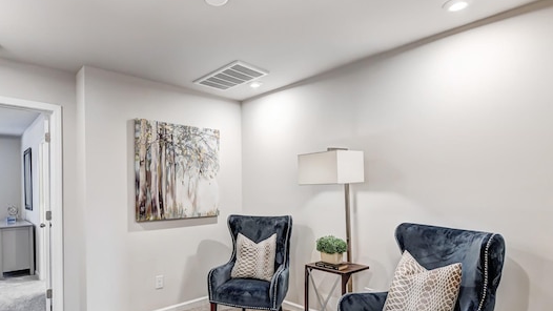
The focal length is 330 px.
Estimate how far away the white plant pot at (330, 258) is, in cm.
276.8
